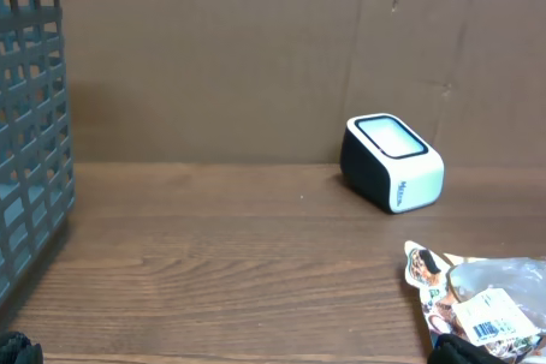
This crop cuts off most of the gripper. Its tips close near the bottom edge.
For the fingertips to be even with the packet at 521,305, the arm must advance 16.3 centimeters.
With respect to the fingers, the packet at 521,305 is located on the right.
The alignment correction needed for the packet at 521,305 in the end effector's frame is 22.7 centimeters right and 11.6 centimeters down.
